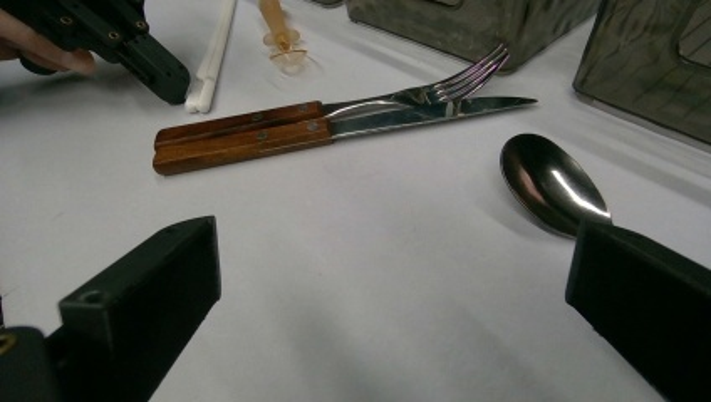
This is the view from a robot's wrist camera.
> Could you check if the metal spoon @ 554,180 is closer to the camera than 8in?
Yes
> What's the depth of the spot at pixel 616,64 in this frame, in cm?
16.8cm
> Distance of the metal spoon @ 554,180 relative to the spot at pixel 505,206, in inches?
0.8in
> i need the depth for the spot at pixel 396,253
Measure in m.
0.146m
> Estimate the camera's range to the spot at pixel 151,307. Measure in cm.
6.2cm
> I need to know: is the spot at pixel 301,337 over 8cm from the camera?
Yes
